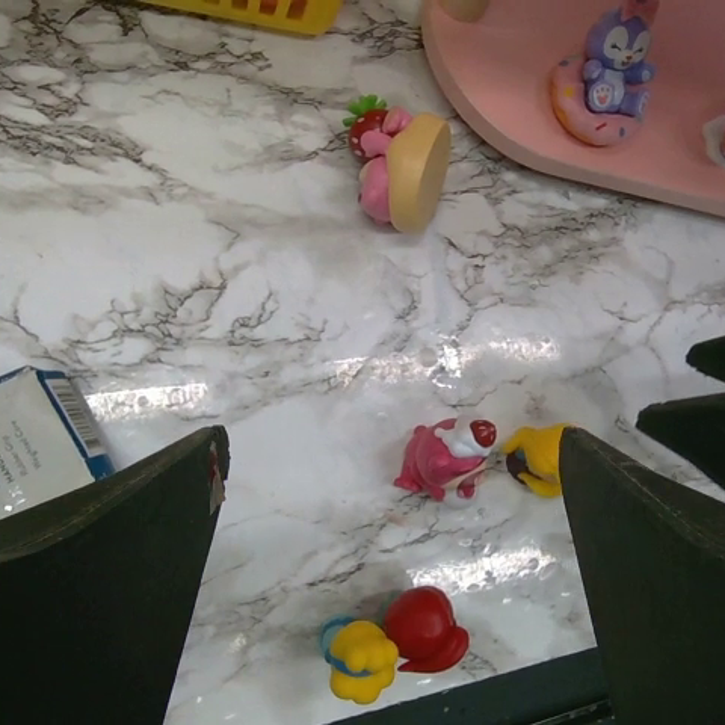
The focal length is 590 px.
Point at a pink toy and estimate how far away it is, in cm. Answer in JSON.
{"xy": [446, 458], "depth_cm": 27.1}
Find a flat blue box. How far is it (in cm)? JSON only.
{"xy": [5, 455], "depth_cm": 23.7}
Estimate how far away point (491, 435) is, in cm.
26.9
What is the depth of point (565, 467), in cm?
14.5
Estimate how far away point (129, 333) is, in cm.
28.7
